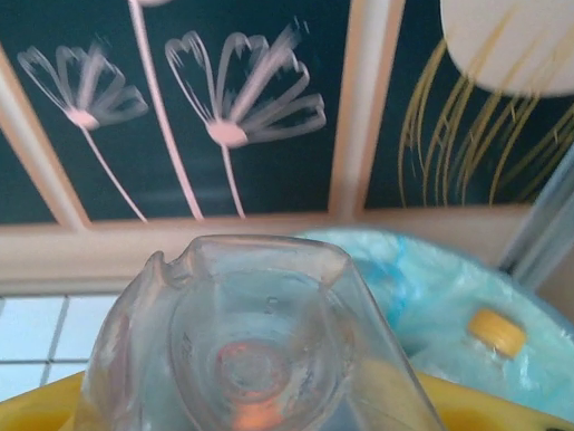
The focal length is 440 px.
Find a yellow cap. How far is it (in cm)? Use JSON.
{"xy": [496, 332], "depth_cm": 26.5}
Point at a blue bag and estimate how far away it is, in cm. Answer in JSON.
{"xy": [415, 285], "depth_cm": 30.6}
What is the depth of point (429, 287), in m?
0.299
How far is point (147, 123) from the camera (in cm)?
45.3
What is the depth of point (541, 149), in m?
0.468
